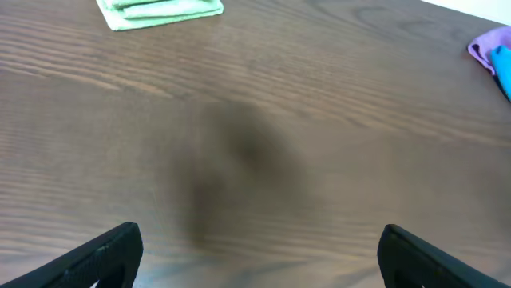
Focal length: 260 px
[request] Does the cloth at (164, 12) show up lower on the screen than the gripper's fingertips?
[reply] No.
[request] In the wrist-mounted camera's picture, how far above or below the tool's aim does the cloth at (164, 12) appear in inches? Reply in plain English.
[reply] 3.1 inches up in the wrist view.
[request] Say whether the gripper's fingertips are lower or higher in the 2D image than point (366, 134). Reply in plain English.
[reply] The gripper's fingertips are lower in the 2D image.
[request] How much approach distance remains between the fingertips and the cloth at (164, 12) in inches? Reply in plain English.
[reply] Approximately 12.2 inches.
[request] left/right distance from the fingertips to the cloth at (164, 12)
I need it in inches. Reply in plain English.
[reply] Something like 4.9 inches to the left.
